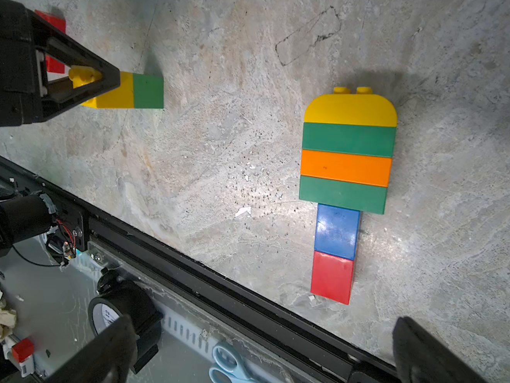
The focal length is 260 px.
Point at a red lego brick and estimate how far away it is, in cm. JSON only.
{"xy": [329, 285], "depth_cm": 21.6}
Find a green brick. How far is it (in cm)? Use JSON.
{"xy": [352, 196], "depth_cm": 19.2}
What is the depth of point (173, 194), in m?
0.318
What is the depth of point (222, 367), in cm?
32.1
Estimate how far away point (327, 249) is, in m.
0.210
